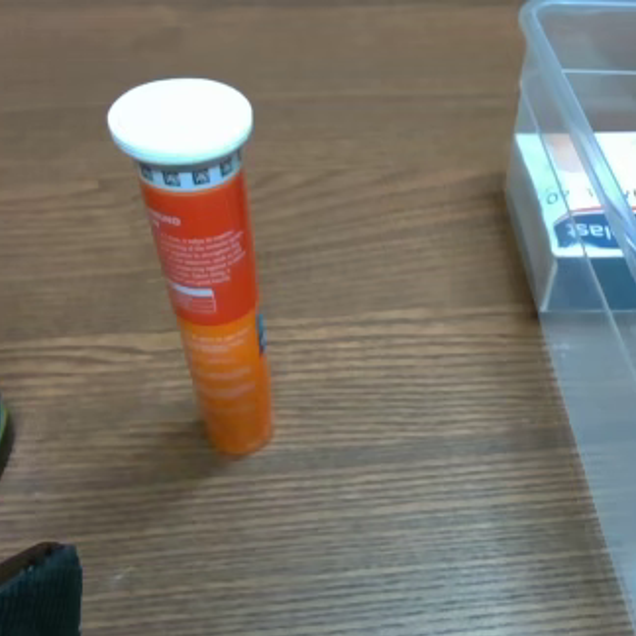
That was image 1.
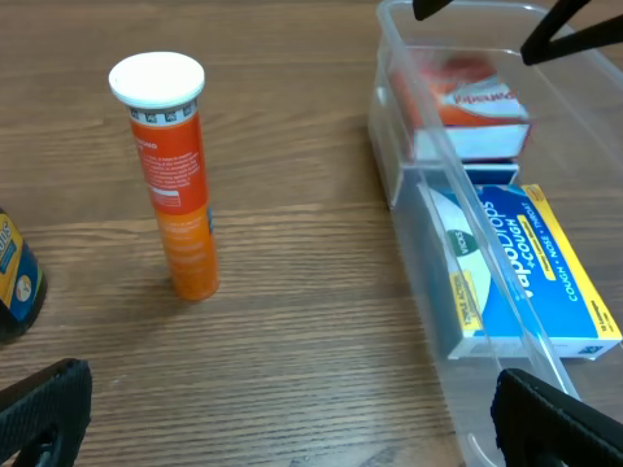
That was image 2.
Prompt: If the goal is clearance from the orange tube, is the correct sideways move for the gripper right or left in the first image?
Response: Right.

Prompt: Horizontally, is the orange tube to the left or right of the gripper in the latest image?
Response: Left.

